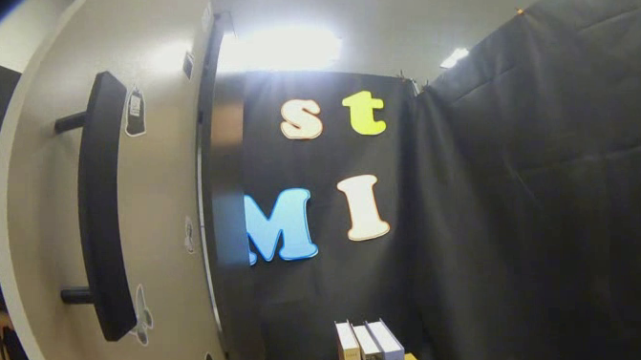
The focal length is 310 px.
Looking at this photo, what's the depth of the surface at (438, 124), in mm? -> Its depth is about 1155 mm.
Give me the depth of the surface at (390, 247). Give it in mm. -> Maybe 1054 mm.
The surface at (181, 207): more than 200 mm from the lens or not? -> yep
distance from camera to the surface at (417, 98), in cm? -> That's 135.1 cm.
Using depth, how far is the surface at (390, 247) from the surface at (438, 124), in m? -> That's roughly 0.594 m.
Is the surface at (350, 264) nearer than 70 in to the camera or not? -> yep
